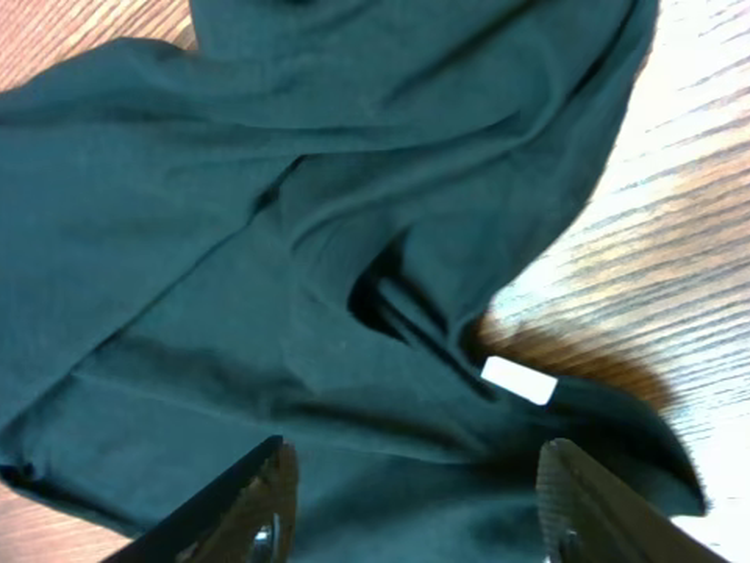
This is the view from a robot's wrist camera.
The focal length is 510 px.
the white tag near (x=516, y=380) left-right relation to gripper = right
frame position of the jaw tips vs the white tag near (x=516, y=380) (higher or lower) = lower
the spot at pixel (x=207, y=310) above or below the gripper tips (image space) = above
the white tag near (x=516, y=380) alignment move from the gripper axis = right 4.3 centimetres; down 6.0 centimetres
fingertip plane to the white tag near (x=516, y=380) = 11.1 centimetres
